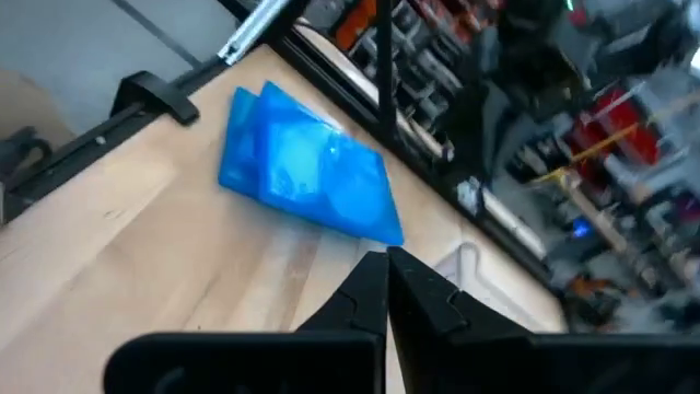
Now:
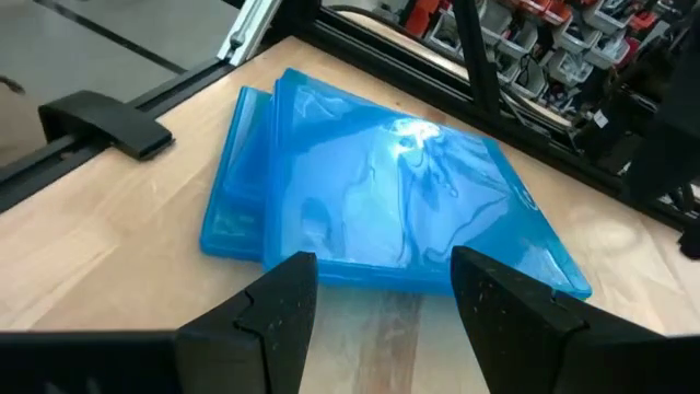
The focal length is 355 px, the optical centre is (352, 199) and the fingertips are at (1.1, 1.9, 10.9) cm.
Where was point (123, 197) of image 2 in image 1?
[177, 146]
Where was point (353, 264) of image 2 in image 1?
[298, 202]
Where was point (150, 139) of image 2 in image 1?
[189, 111]
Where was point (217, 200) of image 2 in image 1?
[227, 156]
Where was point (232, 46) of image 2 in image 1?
[229, 50]
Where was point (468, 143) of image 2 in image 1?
[366, 155]
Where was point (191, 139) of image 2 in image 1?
[208, 115]
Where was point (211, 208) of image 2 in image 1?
[224, 160]
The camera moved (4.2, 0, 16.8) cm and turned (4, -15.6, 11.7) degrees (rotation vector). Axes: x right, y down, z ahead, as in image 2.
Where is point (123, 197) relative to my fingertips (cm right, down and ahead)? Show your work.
In image 1: (177, 146)
Lens distortion: small
With the camera's turn undone = (177, 146) rotated by (-4, 15.6, -11.7) degrees = (281, 198)
Shift in x = 281 - 123 = 158 px
Pixels from centre = 281 - 352 = -71 px
Depth = (focal length * move right - pixels from centre * move ahead) / shift = (355 * 4.2 - (-71) * 16.8) / 158 = (1491 - (-1192.8)) / 158 = 2683.8 / 158 = 17.0 cm
Right of the camera = (x - centre x) * depth / focal length = (123 - 352) * 17.0 / 355 = -11.0 cm
Down from the camera = (y - centre y) * depth / focal length = (197 - 199) * 17.0 / 355 = -0.1 cm
From the fingertips = (right, down, depth) - fingertips = (-11.0, -0.1, 17.0) - (1.1, 1.9, 10.9) = (-12.1, -2.0, 6.1) cm
Between the fingers? no
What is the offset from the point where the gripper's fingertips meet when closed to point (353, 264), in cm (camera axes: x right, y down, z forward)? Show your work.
In image 1: (298, 202)
Lens distortion: small
With the camera's turn undone = (298, 202) rotated by (-4, 15.6, -11.7) degrees = (399, 228)
Shift in x = 399 - 353 = 46 px
Pixels from centre = 399 - 352 = 47 px
Depth = (focal length * move right - pixels from centre * move ahead) / shift = (355 * 4.2 - 47 * 16.8) / 46 = (1491 - 789.6) / 46 = 701.4 / 46 = 15.2 cm
Right of the camera = (x - centre x) * depth / focal length = (353 - 352) * 15.2 / 355 = 0.0 cm
Down from the camera = (y - centre y) * depth / focal length = (264 - 199) * 15.2 / 355 = 2.8 cm
From the fingertips = (right, down, depth) - fingertips = (0.0, 2.8, 15.2) - (1.1, 1.9, 10.9) = (-1.1, 0.9, 4.3) cm
Between the fingers? no
